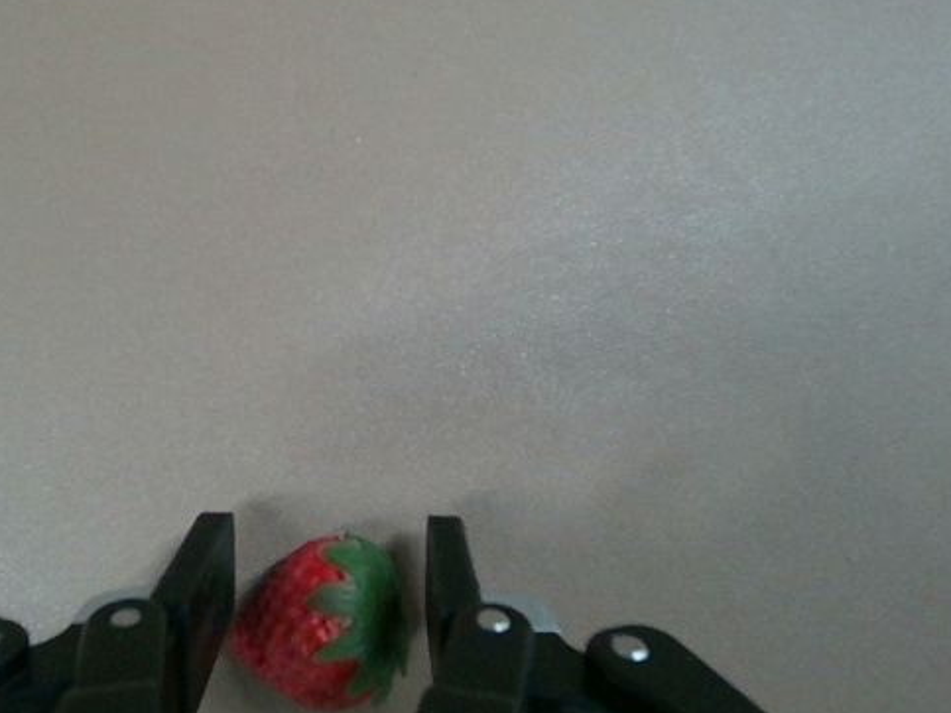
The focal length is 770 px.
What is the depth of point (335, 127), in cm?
19.1
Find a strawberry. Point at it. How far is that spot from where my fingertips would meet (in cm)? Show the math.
Where the fingertips would meet: at (328, 586), depth ~ 16.4 cm
Strawberry: at (319, 629), depth ~ 14.0 cm
Ahead = object depth - fingertip depth = 14.0 - 16.4 = -2.4 cm
Right of the fingertips ~ 0.0 cm
Down from the fingertips ~ -0.1 cm
Total distance = sqrt(ahead**2 + right**2 + down**2) = sqrt((-2.4)**2 + 0.0**2 + (-0.1)**2) = 2.4 cm
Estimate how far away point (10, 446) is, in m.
0.16
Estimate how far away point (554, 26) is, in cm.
20.5
